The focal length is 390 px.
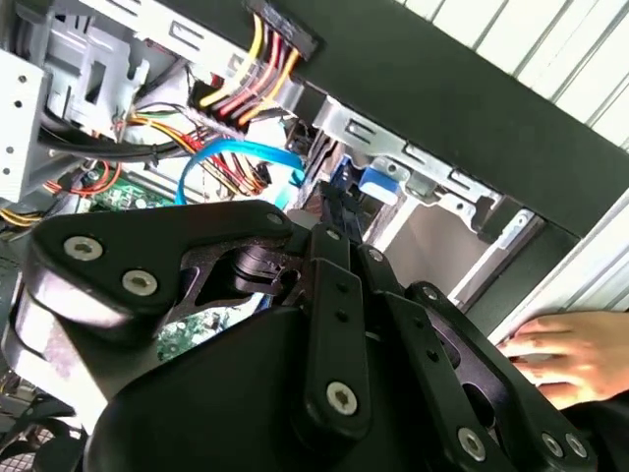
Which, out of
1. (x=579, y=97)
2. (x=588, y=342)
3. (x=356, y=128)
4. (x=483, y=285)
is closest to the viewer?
(x=356, y=128)

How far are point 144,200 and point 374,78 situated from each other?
0.243 m

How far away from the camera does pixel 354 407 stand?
2.50 inches

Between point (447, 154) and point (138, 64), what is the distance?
0.197 m

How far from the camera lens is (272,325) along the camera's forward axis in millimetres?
82

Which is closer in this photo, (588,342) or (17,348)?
(17,348)

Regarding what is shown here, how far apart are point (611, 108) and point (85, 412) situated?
38.5 cm

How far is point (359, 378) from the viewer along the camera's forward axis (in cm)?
6.9

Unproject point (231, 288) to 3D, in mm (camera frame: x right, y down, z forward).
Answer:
(-23, 15, 108)

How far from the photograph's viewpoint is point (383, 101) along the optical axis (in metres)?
0.137

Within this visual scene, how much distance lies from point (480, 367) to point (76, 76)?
32.2cm

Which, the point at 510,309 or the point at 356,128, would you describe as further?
the point at 510,309

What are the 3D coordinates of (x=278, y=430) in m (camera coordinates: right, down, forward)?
(-0.005, 0.031, 0.061)

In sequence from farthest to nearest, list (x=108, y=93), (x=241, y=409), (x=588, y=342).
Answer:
(x=588, y=342) > (x=108, y=93) > (x=241, y=409)

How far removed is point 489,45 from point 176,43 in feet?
0.802

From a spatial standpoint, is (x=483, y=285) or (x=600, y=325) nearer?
(x=483, y=285)

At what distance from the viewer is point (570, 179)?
150 millimetres

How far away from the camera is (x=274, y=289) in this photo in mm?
114

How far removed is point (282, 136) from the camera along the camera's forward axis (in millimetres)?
310

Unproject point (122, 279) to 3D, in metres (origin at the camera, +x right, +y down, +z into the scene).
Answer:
(-0.034, 0.008, 0.068)

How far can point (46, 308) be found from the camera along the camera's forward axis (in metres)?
0.068

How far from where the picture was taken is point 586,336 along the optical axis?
14.88 inches

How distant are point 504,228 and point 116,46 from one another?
237 mm
